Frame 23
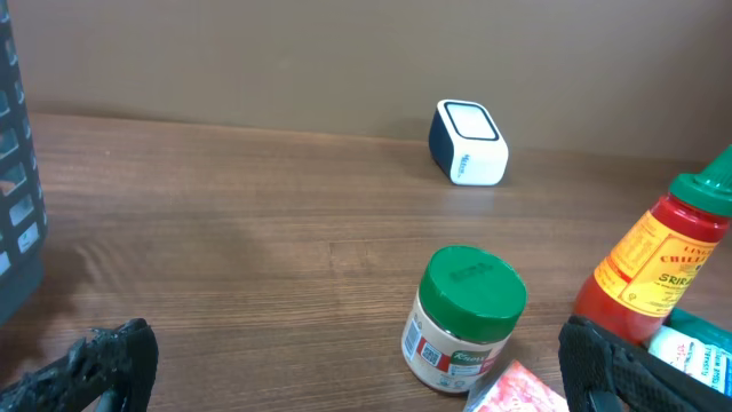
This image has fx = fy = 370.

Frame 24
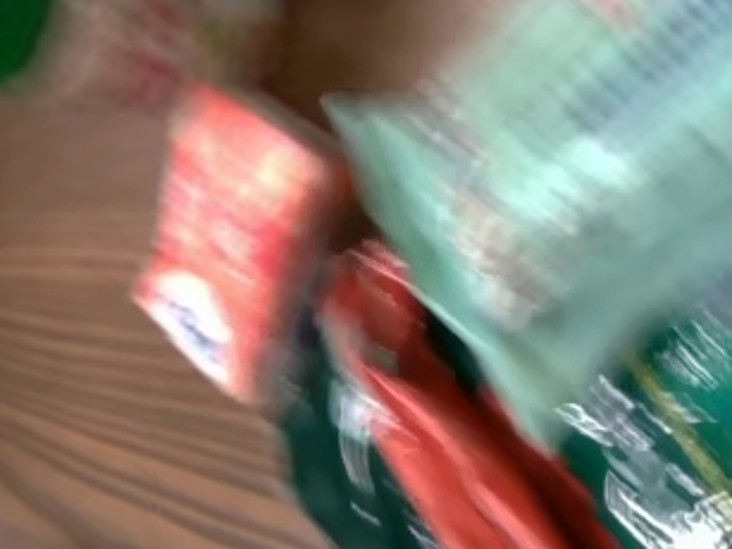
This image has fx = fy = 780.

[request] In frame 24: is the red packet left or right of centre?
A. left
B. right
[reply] A
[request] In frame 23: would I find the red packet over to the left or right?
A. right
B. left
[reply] A
